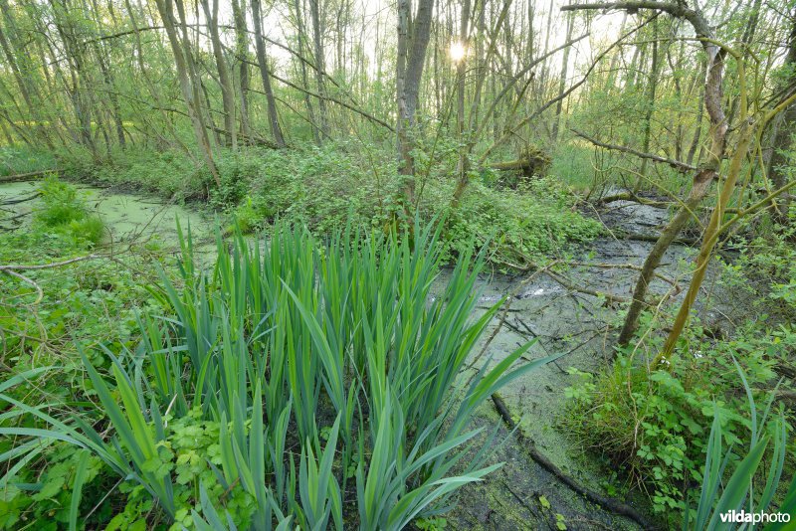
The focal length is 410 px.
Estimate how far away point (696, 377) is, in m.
2.049
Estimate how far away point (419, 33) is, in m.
3.651
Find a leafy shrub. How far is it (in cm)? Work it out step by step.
Location: (67, 212)
Endpoints: (39, 187), (99, 240)
Apparent size = √((99 - 39)² + (240 - 187)²) = 80 px
Real size ≈ 83.2 cm
Distance from the camera = focal length × real size / apparent size = 410 × 83.2 / 80 = 426.4 cm
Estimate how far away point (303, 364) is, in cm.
169.5
